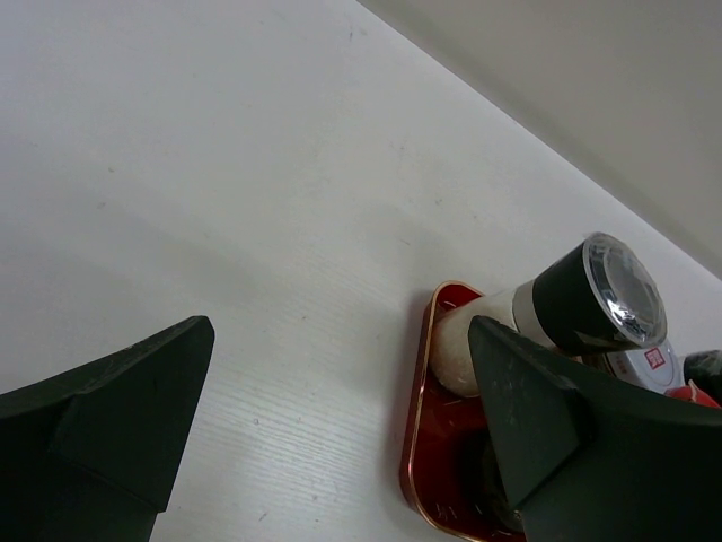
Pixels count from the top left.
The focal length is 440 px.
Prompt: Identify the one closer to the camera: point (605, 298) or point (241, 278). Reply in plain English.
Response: Point (605, 298), I think.

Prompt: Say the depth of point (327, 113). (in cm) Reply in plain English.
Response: I'd estimate 36.5 cm.

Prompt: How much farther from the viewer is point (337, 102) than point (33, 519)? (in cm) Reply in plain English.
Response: Around 30.5 cm, I think.

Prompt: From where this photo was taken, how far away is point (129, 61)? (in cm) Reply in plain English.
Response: 28.6 cm, roughly.

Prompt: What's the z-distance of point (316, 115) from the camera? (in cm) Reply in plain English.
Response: The camera is 35.6 cm from point (316, 115).

